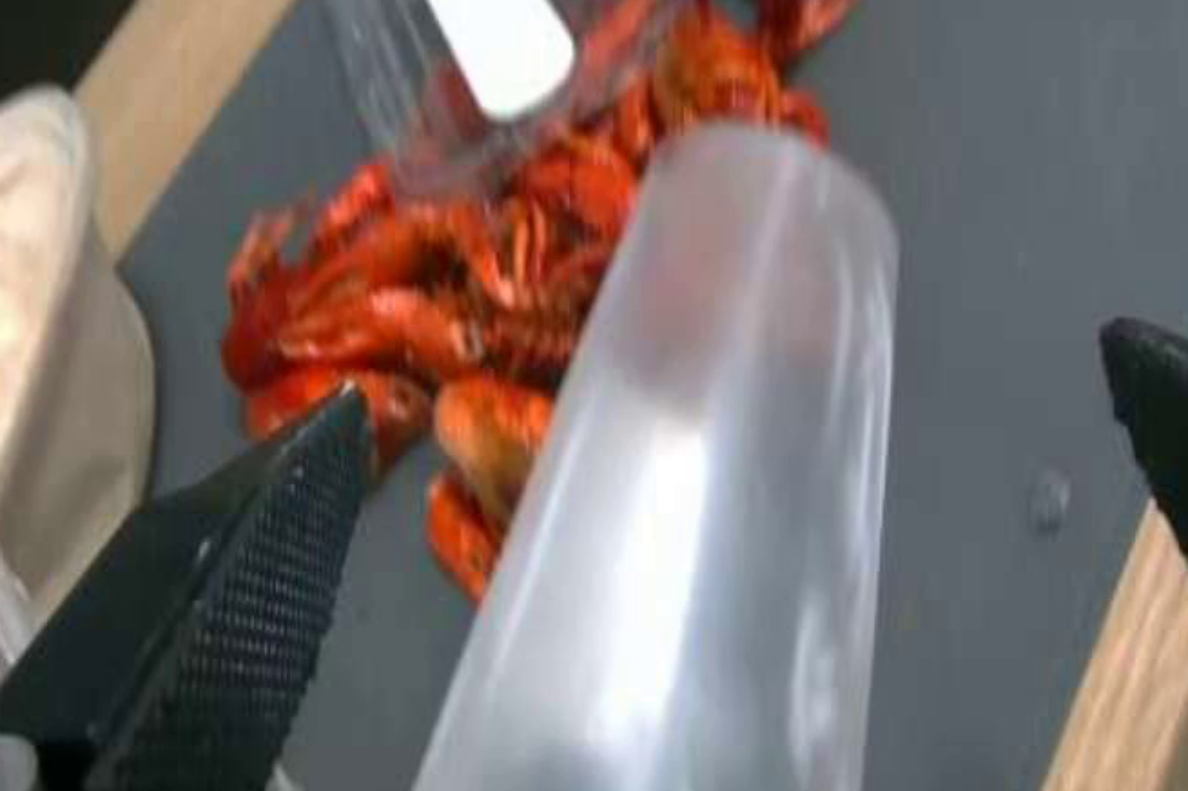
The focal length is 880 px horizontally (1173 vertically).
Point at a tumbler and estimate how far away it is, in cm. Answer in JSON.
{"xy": [691, 516], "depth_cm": 13.5}
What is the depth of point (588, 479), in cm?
14.4
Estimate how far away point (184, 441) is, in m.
0.302
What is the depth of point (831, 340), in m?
0.152
